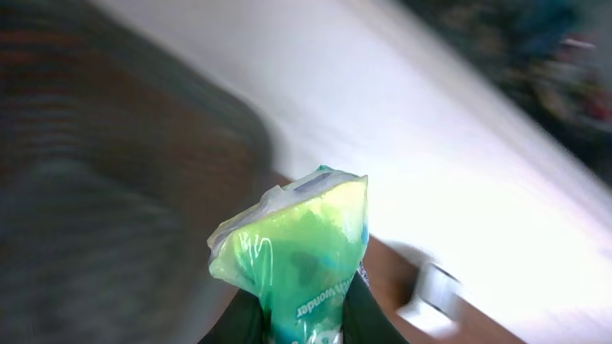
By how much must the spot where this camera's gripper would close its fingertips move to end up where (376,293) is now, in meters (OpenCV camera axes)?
(0.146, 0.220, 0.553)

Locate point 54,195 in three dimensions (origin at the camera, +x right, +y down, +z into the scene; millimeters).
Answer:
(-344, 31, 417)

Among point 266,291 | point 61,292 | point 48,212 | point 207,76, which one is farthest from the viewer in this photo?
point 207,76

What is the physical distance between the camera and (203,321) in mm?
432

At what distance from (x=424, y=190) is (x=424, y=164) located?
64mm

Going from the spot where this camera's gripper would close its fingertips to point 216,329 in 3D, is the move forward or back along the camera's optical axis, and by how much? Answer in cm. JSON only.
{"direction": "back", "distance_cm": 3.5}

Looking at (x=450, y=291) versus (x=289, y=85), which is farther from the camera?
(x=450, y=291)

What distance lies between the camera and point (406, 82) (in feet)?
1.56

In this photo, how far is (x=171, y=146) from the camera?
0.54 m

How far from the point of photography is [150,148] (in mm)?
519

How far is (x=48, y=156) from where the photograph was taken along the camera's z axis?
1.437 feet

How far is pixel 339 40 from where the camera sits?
47.0cm

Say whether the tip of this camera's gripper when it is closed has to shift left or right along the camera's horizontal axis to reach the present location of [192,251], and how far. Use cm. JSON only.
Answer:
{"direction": "left", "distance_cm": 17.3}

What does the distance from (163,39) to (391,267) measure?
675 millimetres

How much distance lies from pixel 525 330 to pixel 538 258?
0.938 ft

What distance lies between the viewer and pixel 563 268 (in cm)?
59.4

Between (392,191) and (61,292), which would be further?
(392,191)

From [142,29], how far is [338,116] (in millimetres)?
415

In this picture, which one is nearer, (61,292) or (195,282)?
(61,292)

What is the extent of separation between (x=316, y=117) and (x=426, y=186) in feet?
0.81

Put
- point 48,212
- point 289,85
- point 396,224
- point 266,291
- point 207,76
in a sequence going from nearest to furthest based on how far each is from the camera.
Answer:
point 266,291
point 48,212
point 289,85
point 207,76
point 396,224

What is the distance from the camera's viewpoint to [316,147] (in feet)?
2.05

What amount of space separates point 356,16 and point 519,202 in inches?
16.47

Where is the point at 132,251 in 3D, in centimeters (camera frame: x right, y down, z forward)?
(-24.4, 11.1, 43.1)

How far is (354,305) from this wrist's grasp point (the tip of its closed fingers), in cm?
2.9

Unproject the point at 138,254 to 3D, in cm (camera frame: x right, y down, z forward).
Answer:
(-23.7, 11.5, 43.3)

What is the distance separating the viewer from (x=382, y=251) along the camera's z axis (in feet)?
2.35
